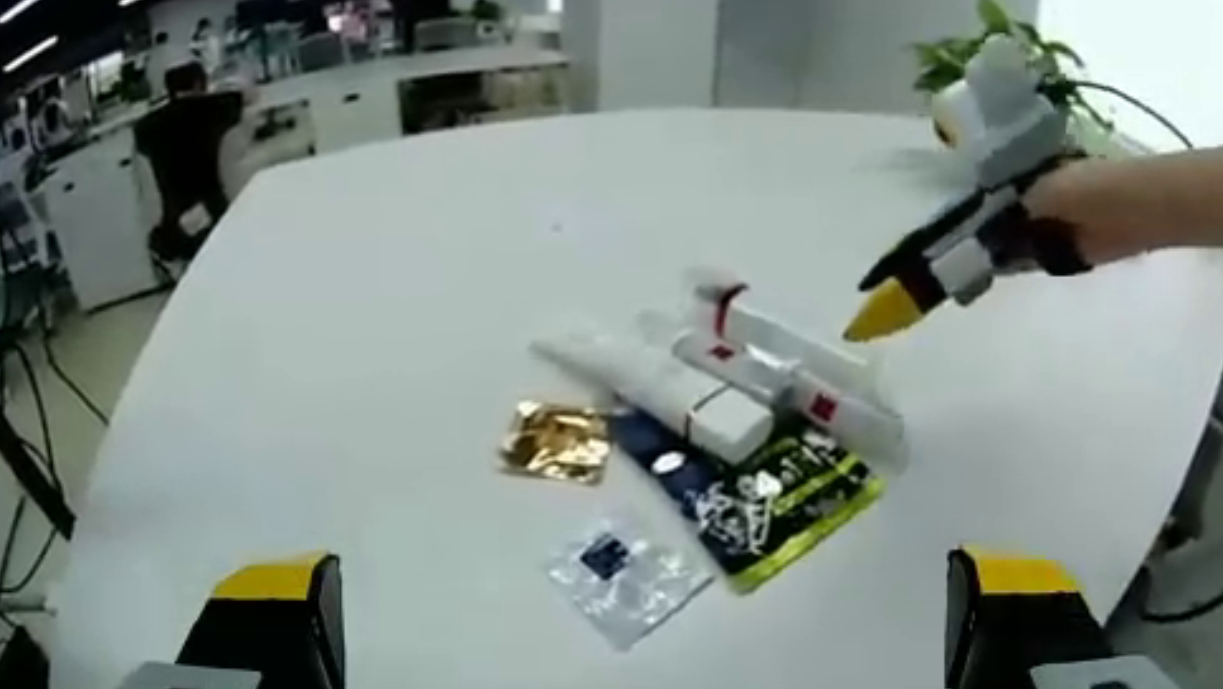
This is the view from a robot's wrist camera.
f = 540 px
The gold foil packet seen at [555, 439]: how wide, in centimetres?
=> Roughly 6.5 cm
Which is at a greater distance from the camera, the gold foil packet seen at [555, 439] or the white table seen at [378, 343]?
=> The white table
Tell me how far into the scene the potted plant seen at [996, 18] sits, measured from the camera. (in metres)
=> Roughly 0.732 m
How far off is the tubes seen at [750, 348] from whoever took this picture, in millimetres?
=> Roughly 354 mm
